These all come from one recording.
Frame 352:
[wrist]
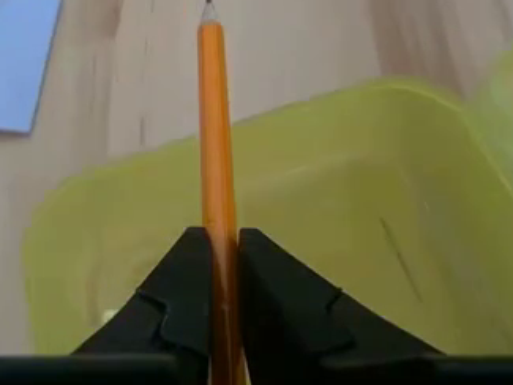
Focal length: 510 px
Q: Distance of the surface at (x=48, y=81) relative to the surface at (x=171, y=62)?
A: 0.057 m
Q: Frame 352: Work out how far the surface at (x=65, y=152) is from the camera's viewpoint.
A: 0.205 m
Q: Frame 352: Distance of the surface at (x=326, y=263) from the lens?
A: 0.185 m
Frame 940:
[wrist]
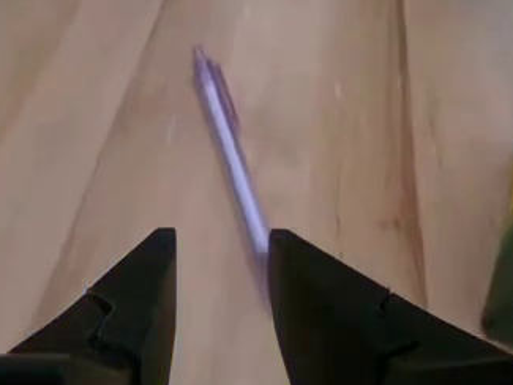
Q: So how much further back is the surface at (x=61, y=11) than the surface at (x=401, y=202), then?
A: 0.042 m
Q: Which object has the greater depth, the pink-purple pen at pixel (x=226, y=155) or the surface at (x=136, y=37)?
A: the surface at (x=136, y=37)
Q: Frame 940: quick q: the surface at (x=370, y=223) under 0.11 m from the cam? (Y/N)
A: N
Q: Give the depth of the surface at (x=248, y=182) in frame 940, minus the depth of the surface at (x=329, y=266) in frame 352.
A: 0.037 m
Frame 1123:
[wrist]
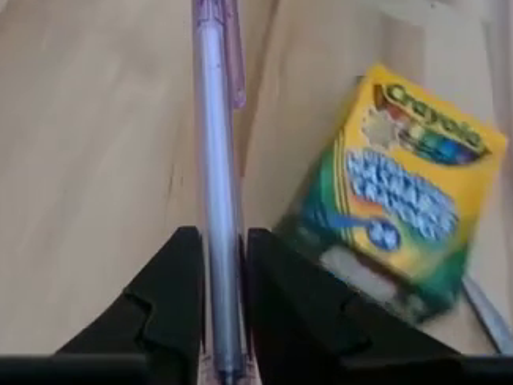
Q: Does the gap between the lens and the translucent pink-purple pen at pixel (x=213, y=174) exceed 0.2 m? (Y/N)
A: N
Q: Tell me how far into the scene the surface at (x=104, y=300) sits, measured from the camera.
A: 0.195 m
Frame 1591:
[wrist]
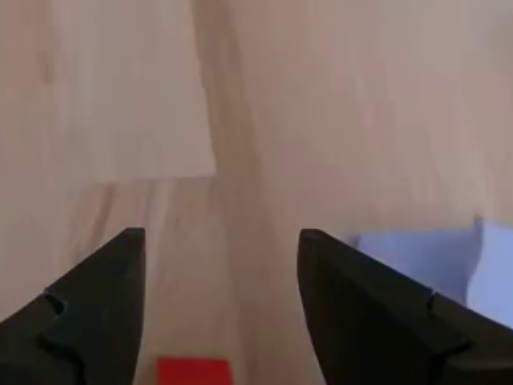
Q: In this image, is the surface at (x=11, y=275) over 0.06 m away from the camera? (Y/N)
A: Y
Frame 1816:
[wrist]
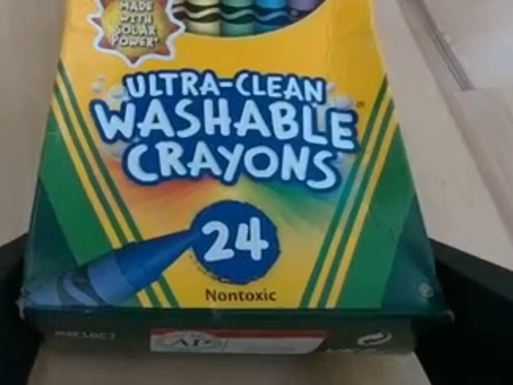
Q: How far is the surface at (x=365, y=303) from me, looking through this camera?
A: 0.085 m
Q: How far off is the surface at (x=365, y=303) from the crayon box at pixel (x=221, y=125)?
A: 0.040 m
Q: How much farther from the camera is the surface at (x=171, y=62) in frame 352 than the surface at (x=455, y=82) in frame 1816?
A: 0.067 m
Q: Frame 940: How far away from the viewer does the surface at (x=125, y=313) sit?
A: 0.067 m
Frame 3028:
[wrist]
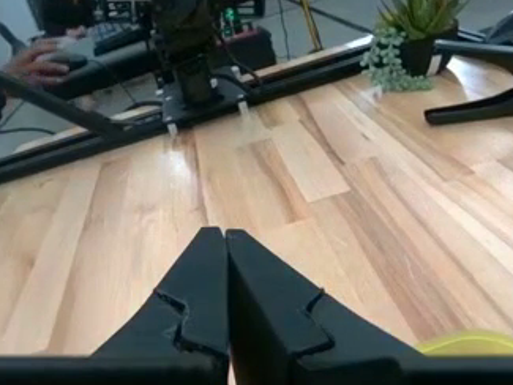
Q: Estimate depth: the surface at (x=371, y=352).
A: 0.062 m
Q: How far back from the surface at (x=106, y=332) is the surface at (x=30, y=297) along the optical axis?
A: 0.062 m
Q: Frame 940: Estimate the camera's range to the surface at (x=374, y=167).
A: 0.236 m
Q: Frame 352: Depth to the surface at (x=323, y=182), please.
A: 0.197 m
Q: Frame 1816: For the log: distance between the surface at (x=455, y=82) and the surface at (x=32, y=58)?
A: 0.118 m
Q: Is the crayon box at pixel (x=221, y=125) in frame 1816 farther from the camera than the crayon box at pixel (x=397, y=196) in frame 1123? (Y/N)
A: N
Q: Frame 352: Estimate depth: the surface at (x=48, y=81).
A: 0.219 m
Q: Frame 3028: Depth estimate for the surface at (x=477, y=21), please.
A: 3.411 m
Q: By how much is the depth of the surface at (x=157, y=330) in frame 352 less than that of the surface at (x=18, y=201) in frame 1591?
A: 0.073 m
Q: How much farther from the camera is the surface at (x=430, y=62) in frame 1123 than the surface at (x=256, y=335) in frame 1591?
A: 0.167 m
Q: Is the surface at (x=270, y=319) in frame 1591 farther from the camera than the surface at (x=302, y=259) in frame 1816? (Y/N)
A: Y
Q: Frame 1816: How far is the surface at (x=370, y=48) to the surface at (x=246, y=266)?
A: 0.055 m
